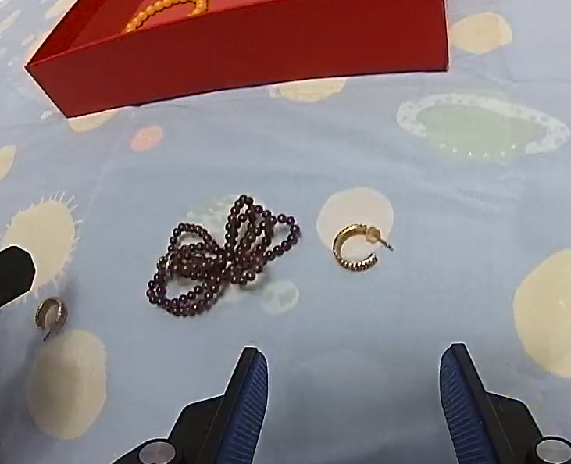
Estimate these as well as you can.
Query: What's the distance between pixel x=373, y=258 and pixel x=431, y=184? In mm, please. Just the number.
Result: 38
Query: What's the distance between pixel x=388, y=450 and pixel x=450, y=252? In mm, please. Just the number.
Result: 71
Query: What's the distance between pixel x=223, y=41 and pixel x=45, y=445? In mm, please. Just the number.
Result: 198
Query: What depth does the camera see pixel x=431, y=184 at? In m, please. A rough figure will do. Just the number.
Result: 0.18
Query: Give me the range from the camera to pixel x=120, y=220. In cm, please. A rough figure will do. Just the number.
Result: 22
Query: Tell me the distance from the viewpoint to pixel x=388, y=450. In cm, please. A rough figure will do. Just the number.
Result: 13
